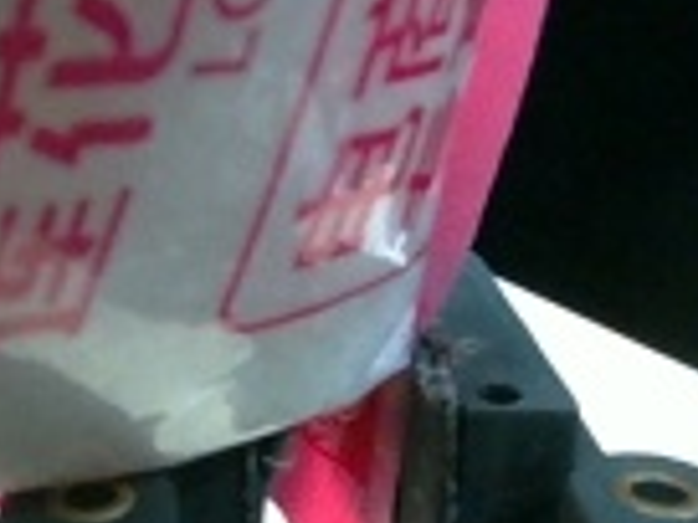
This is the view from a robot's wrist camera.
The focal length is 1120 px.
Depth estimate for point x=166, y=289, please.
Answer:
approximately 66 mm
Distance of point x=212, y=28 from the lens?
Answer:
approximately 57 mm
If I'm looking through this camera, how far away is point x=74, y=515?
Answer:
approximately 70 mm
